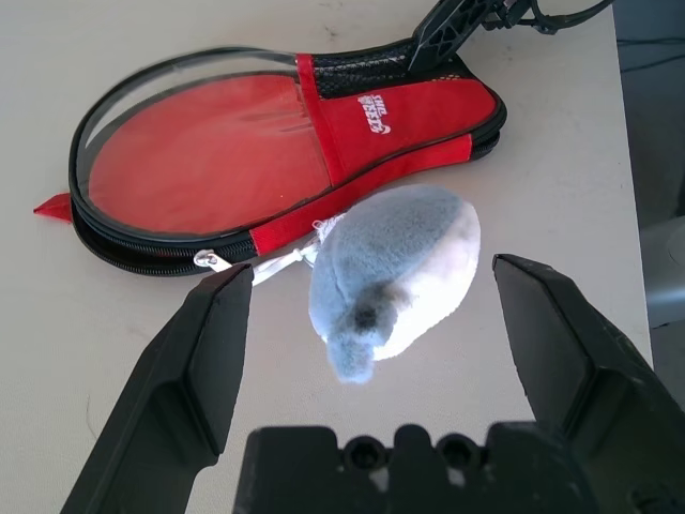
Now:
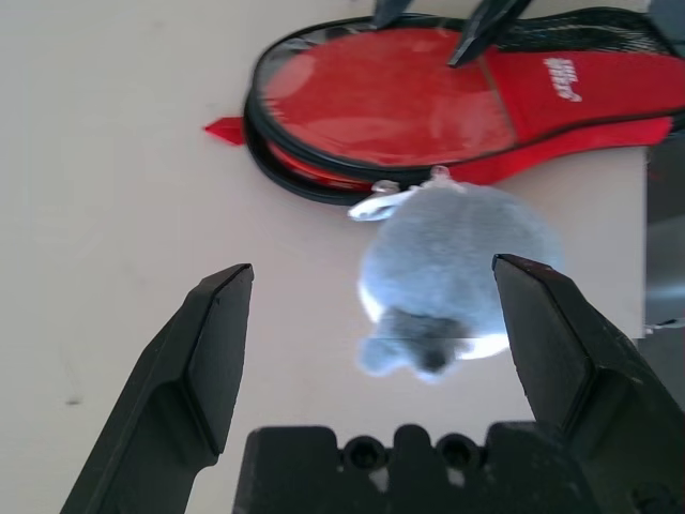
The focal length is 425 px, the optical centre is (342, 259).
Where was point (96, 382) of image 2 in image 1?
hidden
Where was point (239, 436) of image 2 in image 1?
hidden
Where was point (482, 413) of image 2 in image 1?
hidden
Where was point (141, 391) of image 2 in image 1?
on the gripper
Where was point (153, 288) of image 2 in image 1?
hidden
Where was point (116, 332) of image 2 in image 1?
hidden
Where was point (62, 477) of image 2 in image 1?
out of view
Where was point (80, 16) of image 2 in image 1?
[60, 71]
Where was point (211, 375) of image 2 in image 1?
on the gripper
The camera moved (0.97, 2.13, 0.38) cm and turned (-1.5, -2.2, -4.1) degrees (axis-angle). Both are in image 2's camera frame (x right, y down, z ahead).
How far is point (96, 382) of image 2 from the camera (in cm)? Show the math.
Same point in image 1: hidden, so can't triangulate
Depth ≈ 21.2 cm
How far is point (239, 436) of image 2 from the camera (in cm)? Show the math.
Same point in image 1: hidden, so can't triangulate
Depth ≈ 19.9 cm
